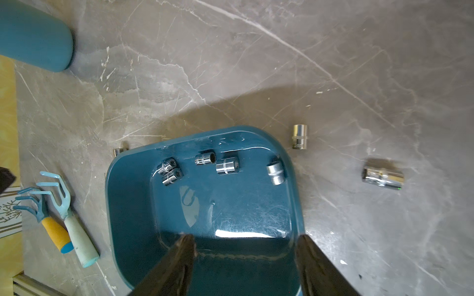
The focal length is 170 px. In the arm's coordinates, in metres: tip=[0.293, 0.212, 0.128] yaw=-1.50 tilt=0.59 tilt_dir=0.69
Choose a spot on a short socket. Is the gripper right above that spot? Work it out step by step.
Short socket: at (275, 170)
Spot straight below the gripper: (275, 193)
Gap right in the picture ≈ 0.003 m
Gap up in the picture ≈ 0.029 m
Picture right, in the arm's axes = (cos(yaw), sin(yaw)) = (cos(-1.50), sin(-1.50)) = (0.071, -0.997)
Picture up, in the arm's axes = (-sin(yaw), cos(yaw)) = (0.997, 0.071)
Move = gap right * picture right + gap up * picture up = 0.003 * (0.071, -0.997) + 0.029 * (0.997, 0.071) = (0.029, -0.001) m
Goal = tip + move = (0.293, 0.212) + (0.029, -0.001) = (0.322, 0.211) m
Distance to move = sqrt(0.029^2 + (-0.001)^2) = 0.029 m
Lined up (within 0.02 m)? 0.029 >= 0.02, so no
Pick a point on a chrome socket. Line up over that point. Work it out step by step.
Chrome socket: at (173, 176)
Spot straight below the gripper: (275, 193)
Gap right in the picture ≈ -0.142 m
Gap up in the picture ≈ 0.013 m
Picture right, in the arm's axes = (cos(yaw), sin(yaw)) = (cos(-1.50), sin(-1.50)) = (0.071, -0.997)
Picture up, in the arm's axes = (-sin(yaw), cos(yaw)) = (0.997, 0.071)
Move = gap right * picture right + gap up * picture up = -0.142 * (0.071, -0.997) + 0.013 * (0.997, 0.071) = (0.003, 0.142) m
Goal = tip + move = (0.293, 0.212) + (0.003, 0.142) = (0.296, 0.354) m
Distance to move = sqrt(0.003^2 + 0.142^2) = 0.142 m
Lined up before the move (within 0.02 m)? 0.142 >= 0.02, so no
